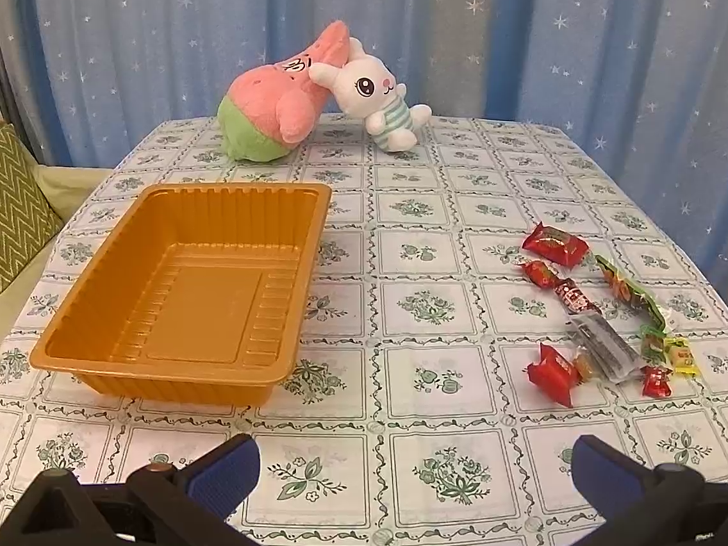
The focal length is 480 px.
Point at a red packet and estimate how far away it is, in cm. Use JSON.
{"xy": [548, 242], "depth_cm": 51.6}
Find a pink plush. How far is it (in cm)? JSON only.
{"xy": [277, 100], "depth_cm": 57.9}
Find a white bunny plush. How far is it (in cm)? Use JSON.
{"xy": [366, 92], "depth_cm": 62.3}
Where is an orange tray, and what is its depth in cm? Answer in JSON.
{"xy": [189, 306], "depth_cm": 42.3}
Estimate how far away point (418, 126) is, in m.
0.72
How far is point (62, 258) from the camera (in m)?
0.45
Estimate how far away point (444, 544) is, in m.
0.29
